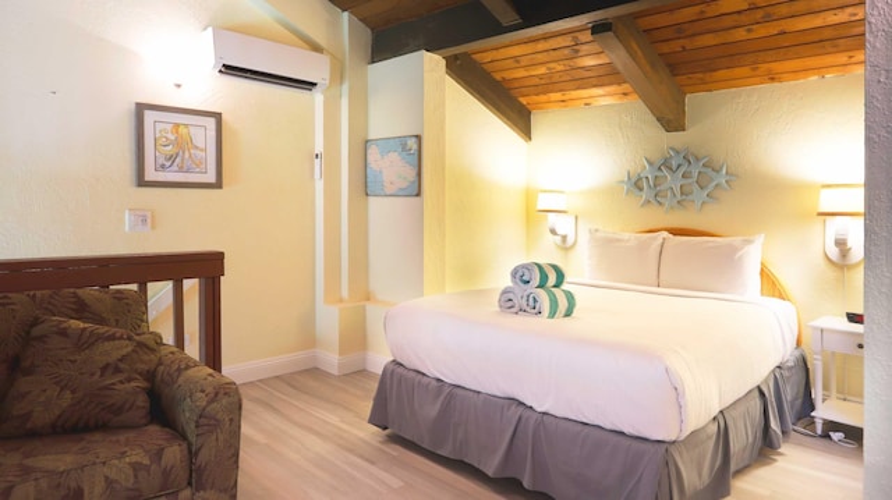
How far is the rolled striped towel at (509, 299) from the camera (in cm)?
293.0
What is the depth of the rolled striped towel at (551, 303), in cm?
281.6
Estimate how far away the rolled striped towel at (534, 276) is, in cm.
293.4
